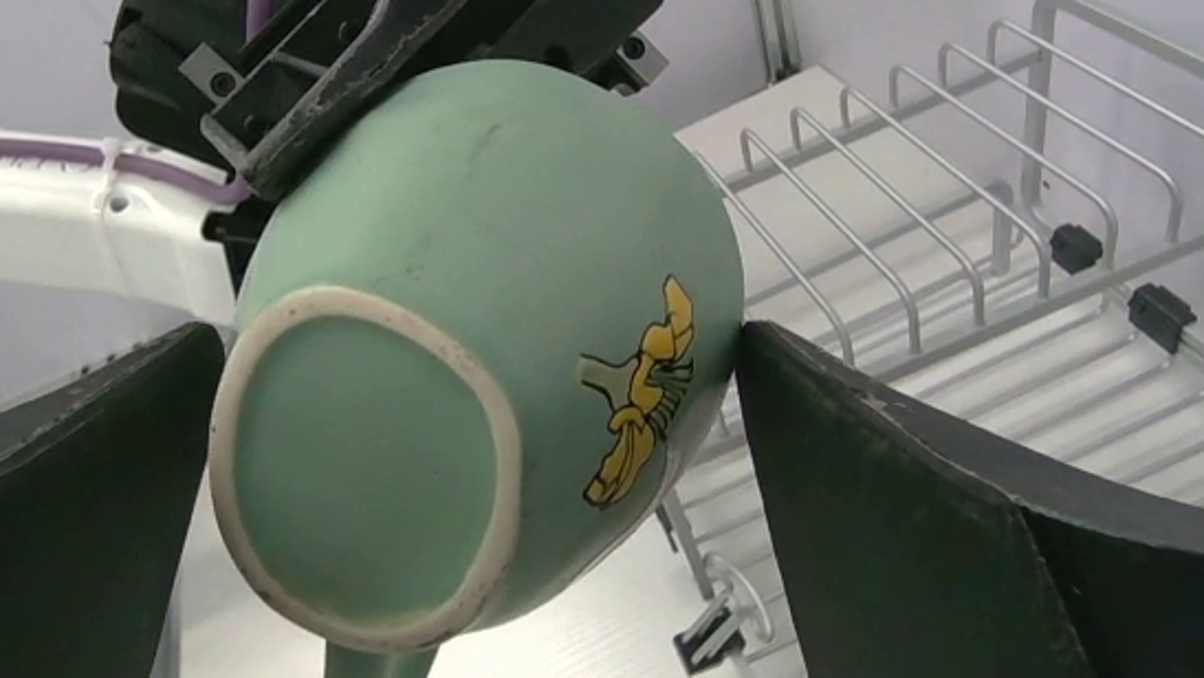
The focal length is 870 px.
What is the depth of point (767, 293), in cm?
66.4
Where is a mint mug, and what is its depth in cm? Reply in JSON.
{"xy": [483, 359], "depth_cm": 9.9}
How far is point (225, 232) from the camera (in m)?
0.321
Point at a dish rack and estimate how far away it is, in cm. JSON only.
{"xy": [976, 280], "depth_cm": 34.9}
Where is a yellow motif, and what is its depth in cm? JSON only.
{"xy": [643, 390], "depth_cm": 11.5}
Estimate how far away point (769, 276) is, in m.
0.686
